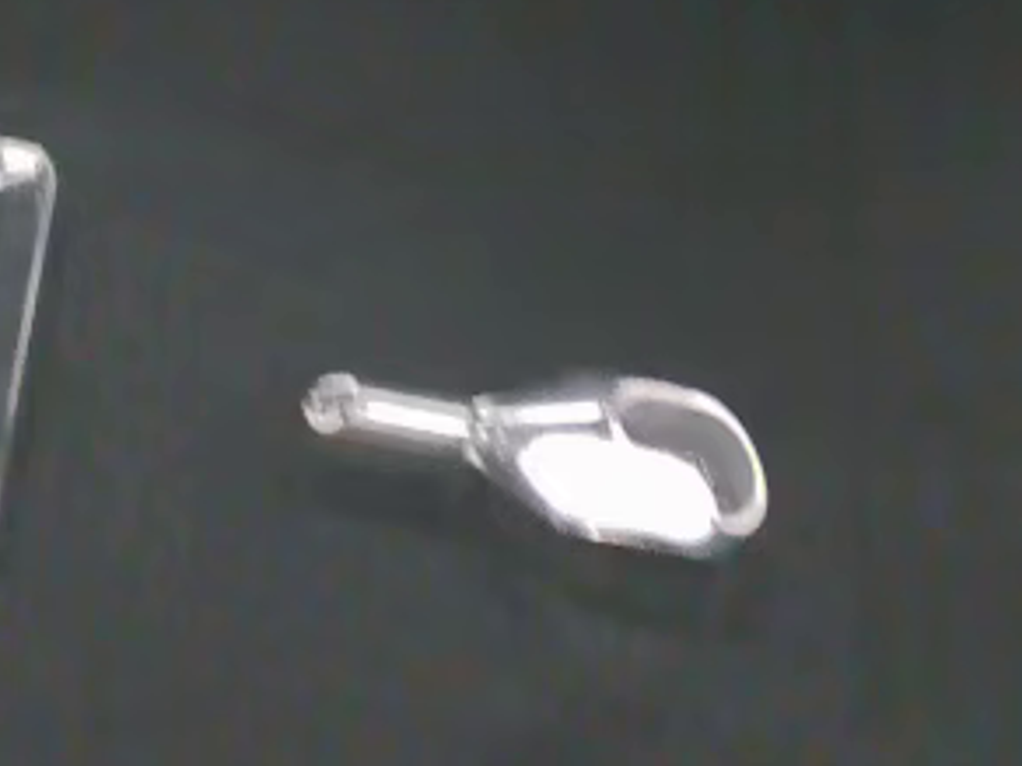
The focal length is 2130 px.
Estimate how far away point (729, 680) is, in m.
0.470
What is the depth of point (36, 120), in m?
0.487
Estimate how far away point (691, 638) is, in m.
0.472
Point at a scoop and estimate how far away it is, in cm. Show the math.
Pixel: (621, 459)
Edge pixels: (307, 413), (763, 483)
Size in pixels = √((763 - 307)² + (483 - 413)²) = 461 px
Real size ≈ 10.6 cm
Distance = focal length · real size / size in pixels = 2130 · 10.6 / 461 = 49.0 cm
